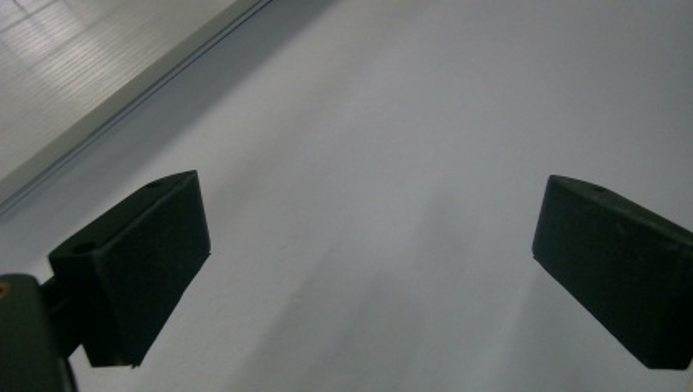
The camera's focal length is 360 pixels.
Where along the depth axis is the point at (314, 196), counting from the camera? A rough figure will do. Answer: 16 centimetres
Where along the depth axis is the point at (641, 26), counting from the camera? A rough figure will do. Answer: 20 centimetres
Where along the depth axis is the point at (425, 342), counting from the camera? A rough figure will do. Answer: 13 centimetres
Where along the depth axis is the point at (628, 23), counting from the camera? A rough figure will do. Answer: 20 centimetres
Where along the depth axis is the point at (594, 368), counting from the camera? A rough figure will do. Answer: 12 centimetres
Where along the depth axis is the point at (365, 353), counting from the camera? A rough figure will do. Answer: 13 centimetres
